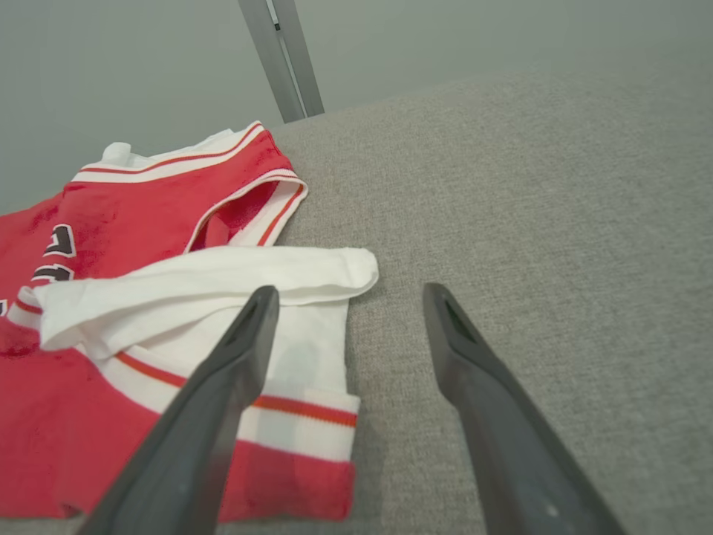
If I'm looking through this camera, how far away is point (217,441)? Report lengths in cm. Approx. 7 centimeters.
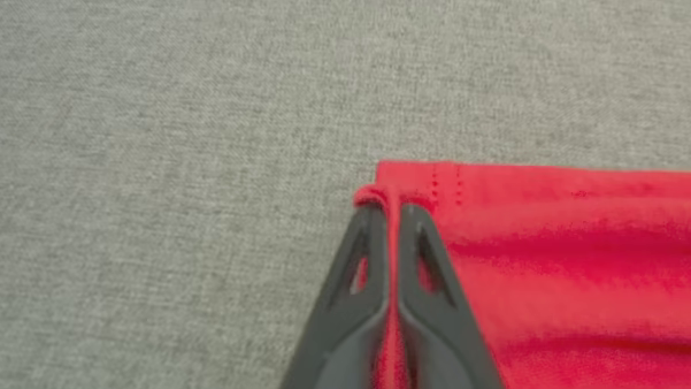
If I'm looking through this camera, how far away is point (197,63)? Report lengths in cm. Approx. 16 centimeters.
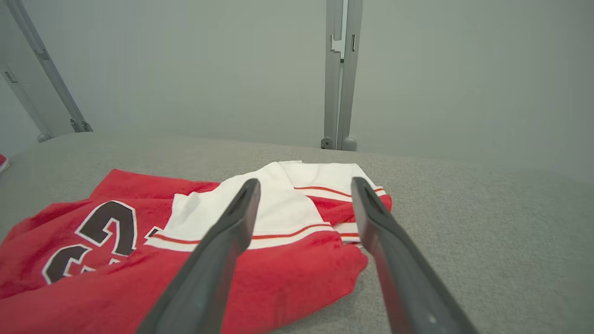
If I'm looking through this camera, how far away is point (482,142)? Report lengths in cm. Approx. 58 centimeters.
